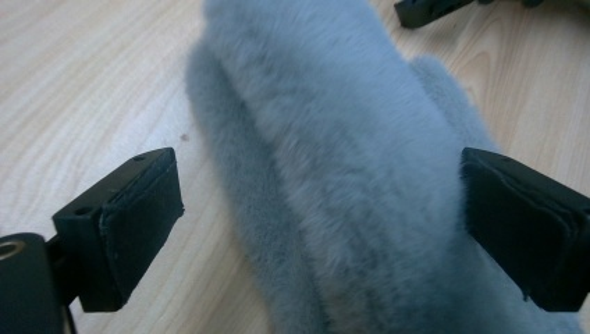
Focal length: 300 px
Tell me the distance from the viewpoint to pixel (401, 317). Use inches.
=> 3.2
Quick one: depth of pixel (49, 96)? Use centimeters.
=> 14.1
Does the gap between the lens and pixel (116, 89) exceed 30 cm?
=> no
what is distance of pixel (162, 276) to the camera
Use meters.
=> 0.124
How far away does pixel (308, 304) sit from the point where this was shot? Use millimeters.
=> 112
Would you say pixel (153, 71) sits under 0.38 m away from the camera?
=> yes
